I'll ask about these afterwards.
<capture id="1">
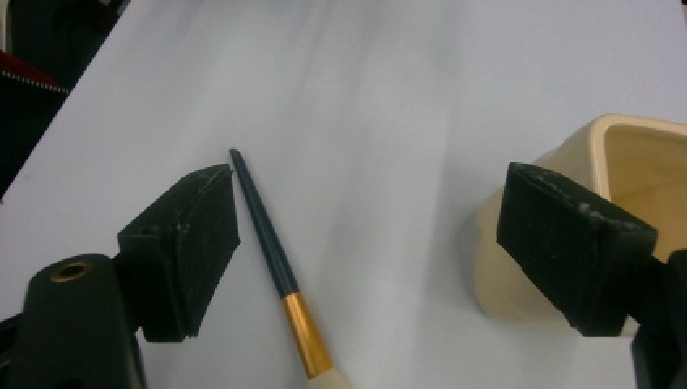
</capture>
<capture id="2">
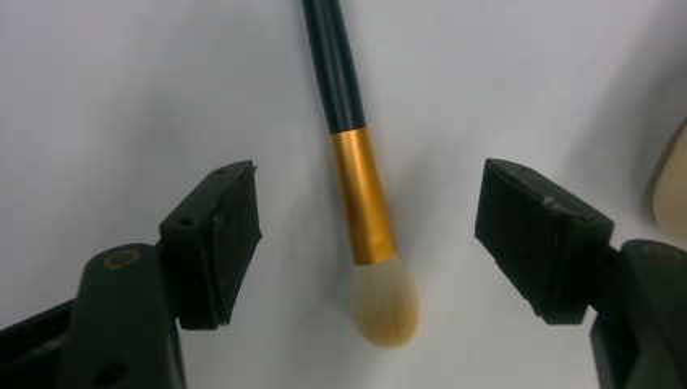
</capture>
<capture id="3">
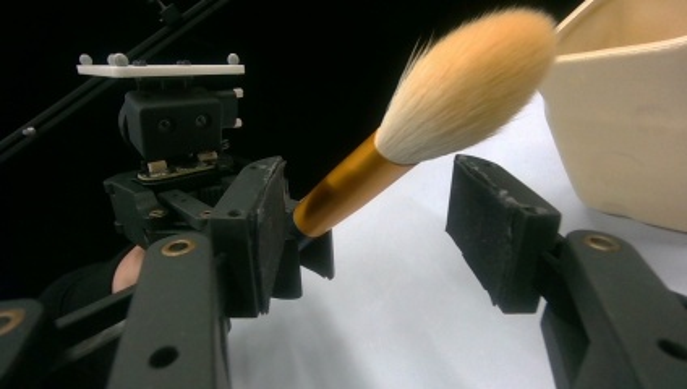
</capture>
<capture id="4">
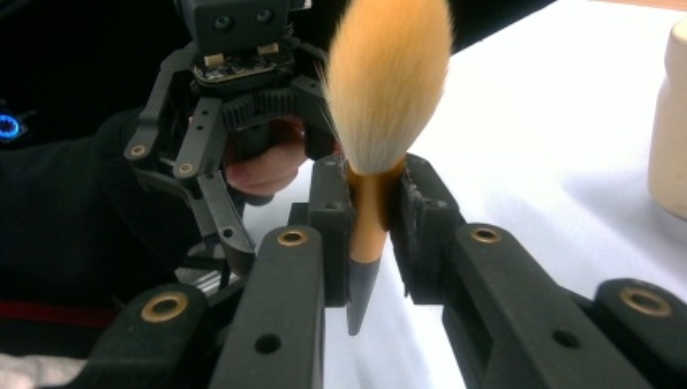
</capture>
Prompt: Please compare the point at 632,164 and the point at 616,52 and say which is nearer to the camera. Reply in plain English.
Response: The point at 632,164 is in front.

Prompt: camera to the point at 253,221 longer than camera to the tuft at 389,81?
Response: Yes.

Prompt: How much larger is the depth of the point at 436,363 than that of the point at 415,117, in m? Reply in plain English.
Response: 0.125 meters, approximately.

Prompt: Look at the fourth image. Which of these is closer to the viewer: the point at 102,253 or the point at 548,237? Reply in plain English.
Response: The point at 548,237 is nearer.

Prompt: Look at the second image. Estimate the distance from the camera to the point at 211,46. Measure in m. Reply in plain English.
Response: Estimated at 0.116 meters.

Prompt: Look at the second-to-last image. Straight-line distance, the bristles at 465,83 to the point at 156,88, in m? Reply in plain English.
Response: Roughly 0.172 meters.

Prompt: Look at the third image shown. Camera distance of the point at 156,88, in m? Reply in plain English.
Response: It's about 0.182 meters away.

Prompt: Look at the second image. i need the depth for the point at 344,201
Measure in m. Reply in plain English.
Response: Close to 0.118 meters.

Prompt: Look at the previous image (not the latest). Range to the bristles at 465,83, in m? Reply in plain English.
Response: The depth is 0.062 meters.

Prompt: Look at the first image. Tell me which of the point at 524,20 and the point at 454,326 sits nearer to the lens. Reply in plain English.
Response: It looks like the point at 454,326 is nearer.

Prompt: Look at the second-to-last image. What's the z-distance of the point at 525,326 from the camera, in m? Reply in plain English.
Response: Depth: 0.194 meters.

